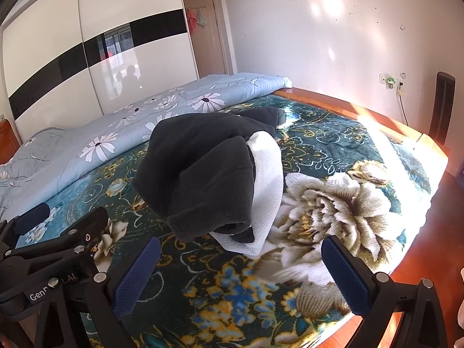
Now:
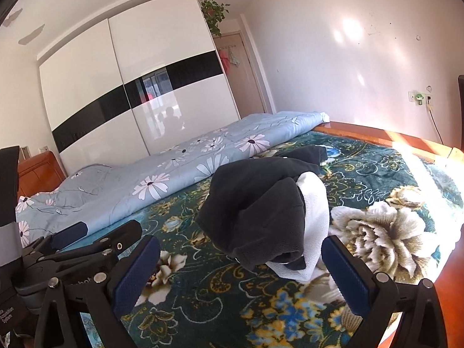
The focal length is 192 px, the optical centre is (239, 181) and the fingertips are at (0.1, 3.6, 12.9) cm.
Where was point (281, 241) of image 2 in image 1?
[222, 210]
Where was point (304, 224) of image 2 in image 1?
[253, 190]
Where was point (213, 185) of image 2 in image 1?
[152, 142]
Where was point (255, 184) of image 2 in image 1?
[199, 141]
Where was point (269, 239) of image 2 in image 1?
[208, 206]
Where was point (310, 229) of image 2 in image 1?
[261, 196]
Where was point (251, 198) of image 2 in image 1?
[193, 157]
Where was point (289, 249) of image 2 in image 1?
[232, 219]
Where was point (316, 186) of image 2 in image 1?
[269, 147]
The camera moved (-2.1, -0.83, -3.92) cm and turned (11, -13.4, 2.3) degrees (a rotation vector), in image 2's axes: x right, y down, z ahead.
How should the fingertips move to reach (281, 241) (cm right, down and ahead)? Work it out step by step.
Same point in image 1: (222, 210)
Lens distortion: too large to triangulate
Depth ≈ 21.8 cm
Right of the camera ≈ 5.1 cm
Down from the camera ≈ 7.2 cm
Offset = (right, down, depth) - fingertips = (5.1, 7.2, 21.8) - (0.1, 3.6, 12.9) = (5.0, 3.6, 8.9) cm
If I closed now, would that point be between the fingertips? no
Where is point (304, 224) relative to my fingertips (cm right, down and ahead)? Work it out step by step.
Same point in image 1: (253, 190)
Lens distortion: small
With the camera's turn undone = (253, 190) rotated by (-11, 13.4, -2.3) degrees = (302, 228)
Shift in y = 228 - 224 = 4 px, too small to triangulate
Depth ≈ 24.7 cm
Right of the camera ≈ 8.8 cm
Down from the camera ≈ 5.8 cm
Offset = (right, down, depth) - fingertips = (8.8, 5.8, 24.7) - (0.1, 3.6, 12.9) = (8.7, 2.2, 11.8) cm
If I closed now, would that point be between the fingertips? no
